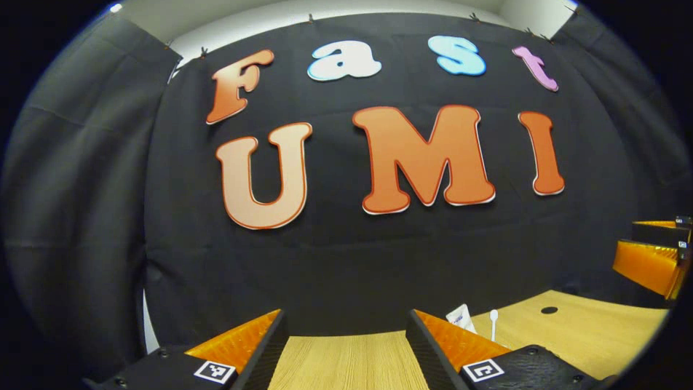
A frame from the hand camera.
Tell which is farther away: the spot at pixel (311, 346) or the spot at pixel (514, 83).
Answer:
spot at pixel (514, 83)
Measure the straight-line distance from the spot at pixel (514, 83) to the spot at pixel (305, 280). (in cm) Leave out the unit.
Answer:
109.9
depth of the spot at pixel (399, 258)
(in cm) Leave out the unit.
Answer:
60.8
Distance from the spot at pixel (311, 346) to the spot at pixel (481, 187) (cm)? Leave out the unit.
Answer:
72.3
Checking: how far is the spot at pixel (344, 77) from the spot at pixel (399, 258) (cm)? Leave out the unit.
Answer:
65.9
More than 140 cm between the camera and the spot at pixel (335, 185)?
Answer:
no
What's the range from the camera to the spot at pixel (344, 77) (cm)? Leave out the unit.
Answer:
67.6
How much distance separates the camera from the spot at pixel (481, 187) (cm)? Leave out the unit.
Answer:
59.0
